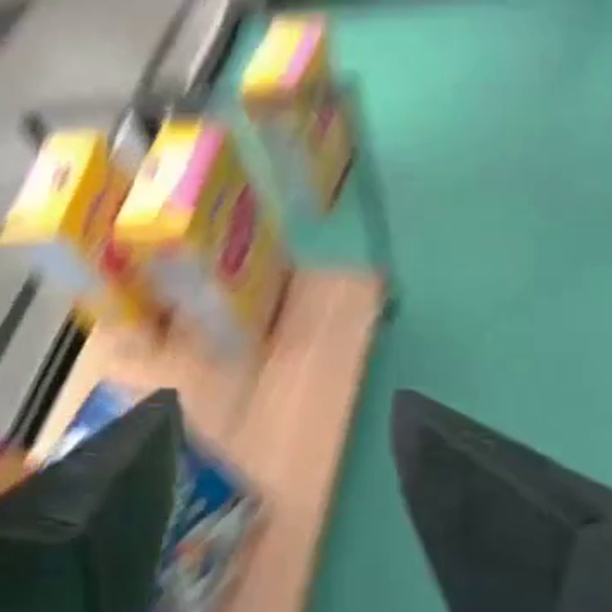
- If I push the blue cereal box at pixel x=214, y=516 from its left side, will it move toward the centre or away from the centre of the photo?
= toward the centre
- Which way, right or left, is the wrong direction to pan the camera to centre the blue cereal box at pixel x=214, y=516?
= right
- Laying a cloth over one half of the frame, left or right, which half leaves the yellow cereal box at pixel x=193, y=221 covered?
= left
